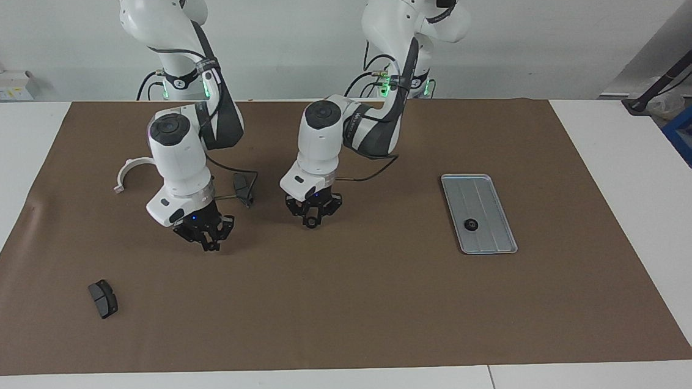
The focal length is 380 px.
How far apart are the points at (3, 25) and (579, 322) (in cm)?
231.2
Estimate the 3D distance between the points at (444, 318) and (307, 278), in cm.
32.2
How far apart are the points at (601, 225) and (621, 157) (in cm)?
29.5
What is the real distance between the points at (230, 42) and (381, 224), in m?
1.21
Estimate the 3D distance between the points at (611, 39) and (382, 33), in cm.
180.2
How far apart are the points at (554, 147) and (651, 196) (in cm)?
27.2
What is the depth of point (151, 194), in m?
1.02
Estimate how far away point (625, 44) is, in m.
1.89
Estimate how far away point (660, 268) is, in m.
0.94
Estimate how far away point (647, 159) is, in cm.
113.8
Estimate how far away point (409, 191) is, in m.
1.05
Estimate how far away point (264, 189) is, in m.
1.04
